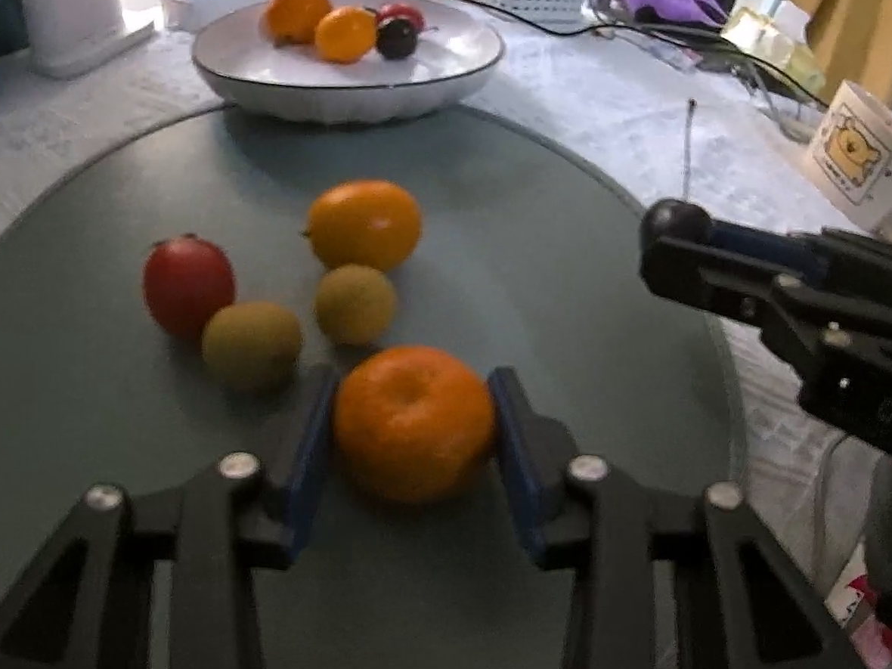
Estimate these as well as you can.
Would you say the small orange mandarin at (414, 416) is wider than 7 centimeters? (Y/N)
N.
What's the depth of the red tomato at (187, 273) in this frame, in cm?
12.2 centimeters.
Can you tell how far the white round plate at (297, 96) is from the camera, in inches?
7.2 inches.
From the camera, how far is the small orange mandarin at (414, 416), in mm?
93 millimeters.
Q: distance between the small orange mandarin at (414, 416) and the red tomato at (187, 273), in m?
0.076 meters.
